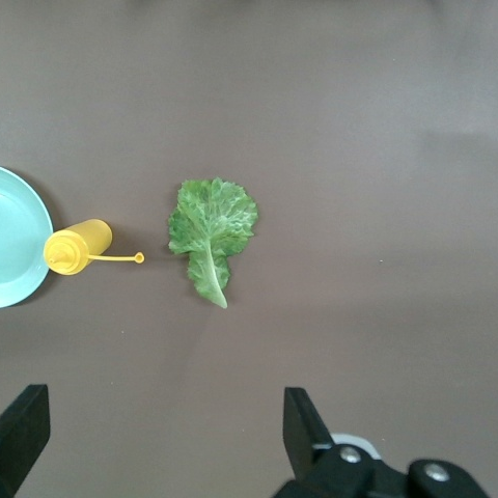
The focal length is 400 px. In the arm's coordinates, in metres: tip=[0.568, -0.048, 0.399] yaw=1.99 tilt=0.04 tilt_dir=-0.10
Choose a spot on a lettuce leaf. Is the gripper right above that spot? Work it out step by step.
Lettuce leaf: at (213, 218)
Spot straight below the gripper: (191, 252)
Error right in the image ≈ 0.029 m
Error up in the image ≈ 0.046 m
Image right, in the arm's axes = (cos(yaw), sin(yaw)) = (cos(1.99), sin(1.99)) = (-0.407, 0.913)
Image up, in the arm's axes = (-sin(yaw), cos(yaw)) = (-0.913, -0.407)
Move = error right * image right + error up * image up = 0.029 * (-0.407, 0.913) + 0.046 * (-0.913, -0.407) = (-0.054, 0.008) m
Goal = tip + move = (0.568, -0.048) + (-0.054, 0.008) = (0.514, -0.040) m
Length of the move = sqrt((-0.054)^2 + 0.008^2) = 0.055 m
Lined up (within 0.02 m)? 0.055 >= 0.02, so no
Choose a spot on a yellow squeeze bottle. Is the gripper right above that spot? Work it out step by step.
Yellow squeeze bottle: at (71, 249)
Spot straight below the gripper: (191, 252)
Error right in the image ≈ -0.120 m
Error up in the image ≈ 0.026 m
Image right, in the arm's axes = (cos(yaw), sin(yaw)) = (cos(1.99), sin(1.99)) = (-0.407, 0.913)
Image up, in the arm's axes = (-sin(yaw), cos(yaw)) = (-0.913, -0.407)
Move = error right * image right + error up * image up = -0.120 * (-0.407, 0.913) + 0.026 * (-0.913, -0.407) = (0.025, -0.120) m
Goal = tip + move = (0.568, -0.048) + (0.025, -0.120) = (0.593, -0.168) m
Length of the move = sqrt(0.025^2 + (-0.120)^2) = 0.123 m
Lined up (within 0.02 m)? 0.123 >= 0.02, so no
